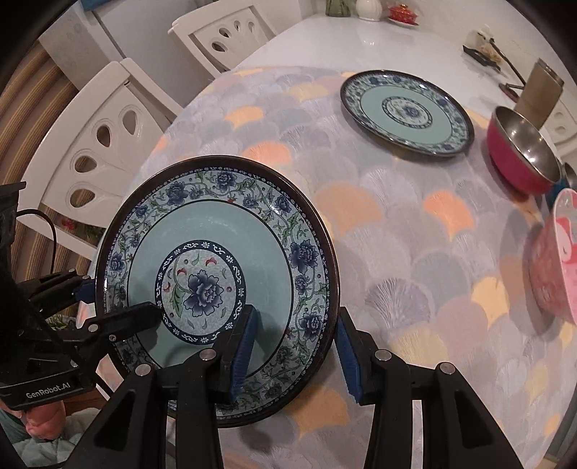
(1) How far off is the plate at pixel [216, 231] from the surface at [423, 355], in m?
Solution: 0.173 metres
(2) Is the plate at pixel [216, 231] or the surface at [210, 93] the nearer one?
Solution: The plate at pixel [216, 231]
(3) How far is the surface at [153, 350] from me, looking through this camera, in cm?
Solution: 12.1 centimetres
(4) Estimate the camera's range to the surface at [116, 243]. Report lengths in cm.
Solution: 12.5 centimetres
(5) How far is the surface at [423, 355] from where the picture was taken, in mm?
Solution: 133 millimetres
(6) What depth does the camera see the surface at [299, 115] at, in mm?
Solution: 220 millimetres
